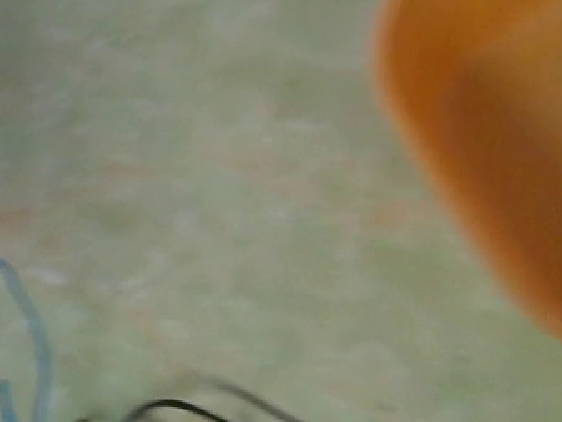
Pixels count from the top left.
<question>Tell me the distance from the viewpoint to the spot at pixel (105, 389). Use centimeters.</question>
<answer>29.8</answer>
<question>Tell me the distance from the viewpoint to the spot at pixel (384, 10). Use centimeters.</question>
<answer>23.0</answer>
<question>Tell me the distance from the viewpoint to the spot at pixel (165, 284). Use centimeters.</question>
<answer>30.3</answer>
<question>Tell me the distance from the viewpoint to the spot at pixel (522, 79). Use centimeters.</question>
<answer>26.8</answer>
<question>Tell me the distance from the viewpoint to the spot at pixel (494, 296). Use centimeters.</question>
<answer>25.0</answer>
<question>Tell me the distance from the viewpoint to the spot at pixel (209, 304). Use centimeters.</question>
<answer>29.2</answer>
